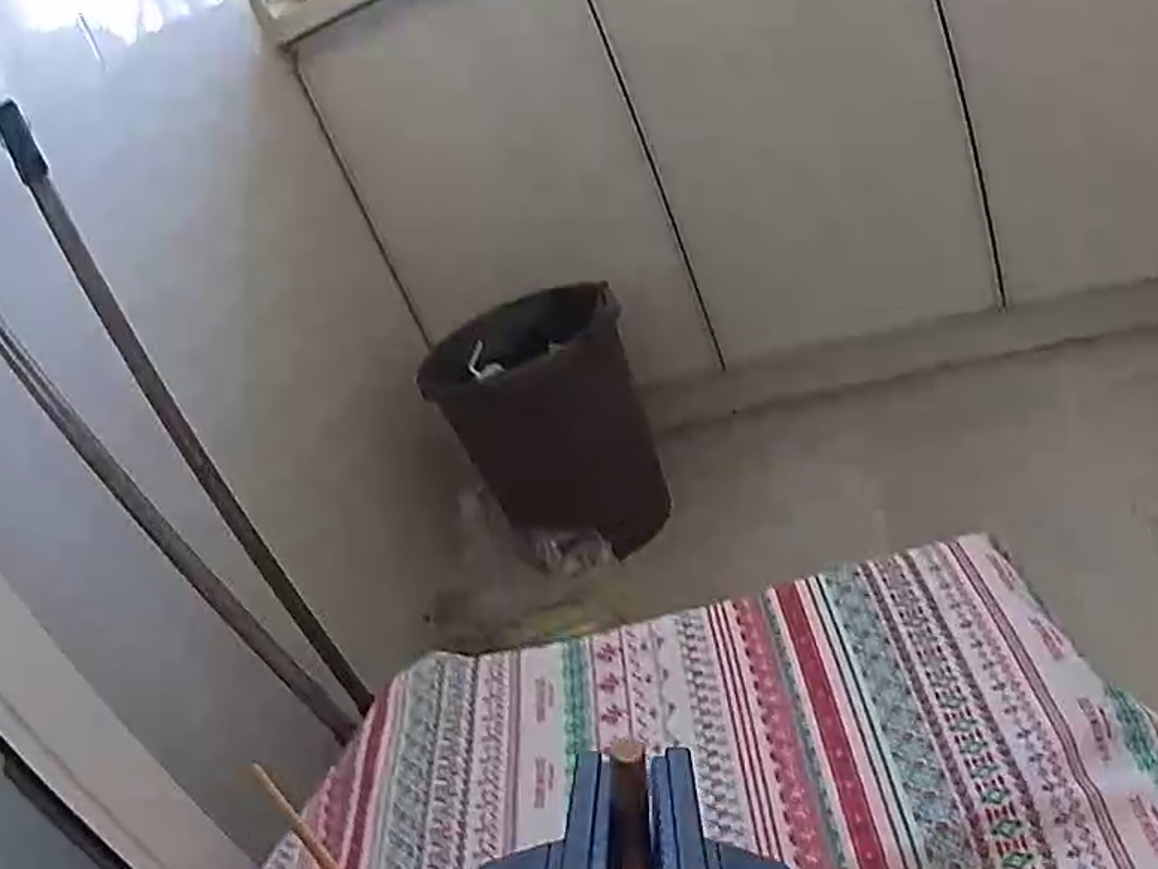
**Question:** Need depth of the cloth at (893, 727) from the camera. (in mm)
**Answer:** 488 mm

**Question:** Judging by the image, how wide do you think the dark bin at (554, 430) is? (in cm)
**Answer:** 22 cm

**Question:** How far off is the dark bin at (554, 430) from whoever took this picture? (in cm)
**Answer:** 105 cm

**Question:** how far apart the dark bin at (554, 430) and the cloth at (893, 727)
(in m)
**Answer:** 0.65 m

